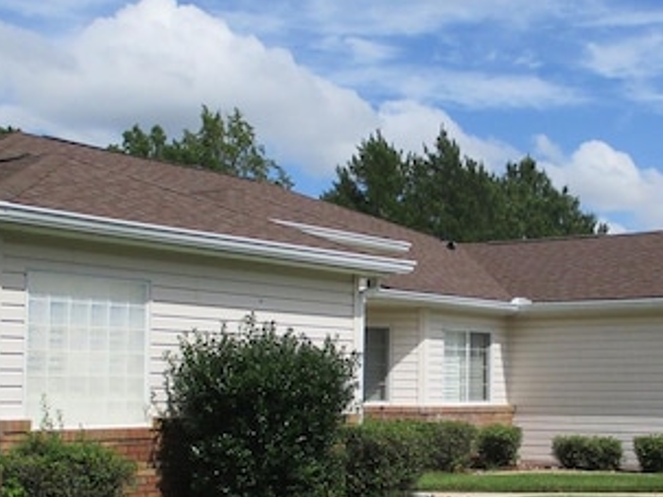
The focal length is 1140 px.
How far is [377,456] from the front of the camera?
13.1 meters

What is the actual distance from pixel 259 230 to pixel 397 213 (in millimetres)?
40110

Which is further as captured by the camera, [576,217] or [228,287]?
[576,217]

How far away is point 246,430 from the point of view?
1182 centimetres

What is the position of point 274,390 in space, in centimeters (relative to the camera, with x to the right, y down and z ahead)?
(-58, 147, 1181)

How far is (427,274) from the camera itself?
68.3 feet

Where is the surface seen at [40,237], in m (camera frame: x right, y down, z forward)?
(-2.74, -0.09, 11.13)

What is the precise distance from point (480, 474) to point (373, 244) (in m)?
4.44

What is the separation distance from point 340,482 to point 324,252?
2.68 meters

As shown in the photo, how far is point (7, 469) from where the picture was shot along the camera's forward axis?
10122 mm

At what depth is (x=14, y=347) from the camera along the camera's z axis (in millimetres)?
10808

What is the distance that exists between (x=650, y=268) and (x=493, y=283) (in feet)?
10.2

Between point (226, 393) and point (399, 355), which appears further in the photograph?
point (399, 355)

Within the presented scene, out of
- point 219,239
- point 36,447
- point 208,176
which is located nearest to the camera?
point 36,447

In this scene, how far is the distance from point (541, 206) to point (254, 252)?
4878 centimetres

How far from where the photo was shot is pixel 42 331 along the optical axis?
11.2m

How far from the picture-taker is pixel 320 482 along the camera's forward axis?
40.2 feet

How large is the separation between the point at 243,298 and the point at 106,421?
2.28m

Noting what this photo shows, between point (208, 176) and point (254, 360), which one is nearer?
point (254, 360)

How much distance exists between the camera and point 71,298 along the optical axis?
11.4 metres

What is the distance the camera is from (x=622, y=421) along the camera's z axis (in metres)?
20.0

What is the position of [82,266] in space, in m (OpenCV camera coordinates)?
(-2.44, 0.18, 11.52)

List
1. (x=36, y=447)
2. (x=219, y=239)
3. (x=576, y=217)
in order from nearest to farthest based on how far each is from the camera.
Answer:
(x=36, y=447), (x=219, y=239), (x=576, y=217)
